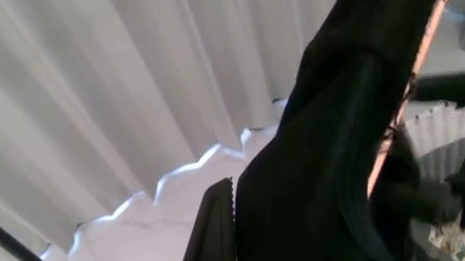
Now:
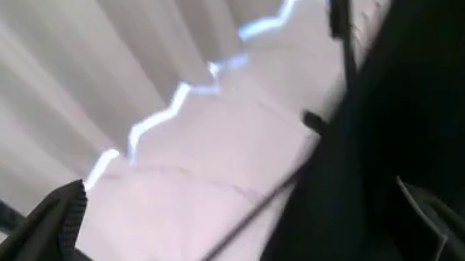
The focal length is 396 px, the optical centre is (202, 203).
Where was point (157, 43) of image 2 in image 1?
[197, 106]
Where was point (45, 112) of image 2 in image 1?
[87, 156]
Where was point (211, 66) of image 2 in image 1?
[244, 129]
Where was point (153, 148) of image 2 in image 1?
[178, 198]
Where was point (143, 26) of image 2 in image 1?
[188, 91]
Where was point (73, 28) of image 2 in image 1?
[125, 89]
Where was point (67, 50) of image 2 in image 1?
[116, 106]
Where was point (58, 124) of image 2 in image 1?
[97, 167]
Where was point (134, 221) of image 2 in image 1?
out of view
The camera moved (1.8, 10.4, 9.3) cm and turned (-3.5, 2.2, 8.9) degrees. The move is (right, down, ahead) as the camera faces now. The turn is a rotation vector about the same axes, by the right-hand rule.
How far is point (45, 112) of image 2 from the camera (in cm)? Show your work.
Match in image 1: (87, 156)
Lens distortion: small
Without the rotation = (87, 156) rotated by (3.5, -2.2, -8.9) degrees = (61, 151)
Shift in y = 151 − 112 = 39 px
Pixels from centre = 151 − 203 = -52 px
Depth = (focal length × move down − pixels from centre × move ahead) ÷ shift = (396 × 10.4 − (-52) × 9.3) ÷ 39 = (4118.4 − (-483.6)) ÷ 39 = 4602 ÷ 39 = 118.0 cm
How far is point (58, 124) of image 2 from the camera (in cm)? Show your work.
Match in image 1: (97, 167)
Lens distortion: small
Without the rotation = (97, 167) rotated by (3.5, -2.2, -8.9) degrees = (74, 160)
Shift in y = 160 − 124 = 36 px
Pixels from centre = 160 − 203 = -43 px
Depth = (focal length × move down − pixels from centre × move ahead) ÷ shift = (396 × 10.4 − (-43) × 9.3) ÷ 36 = (4118.4 − (-399.9)) ÷ 36 = 4518.3 ÷ 36 = 125.5 cm
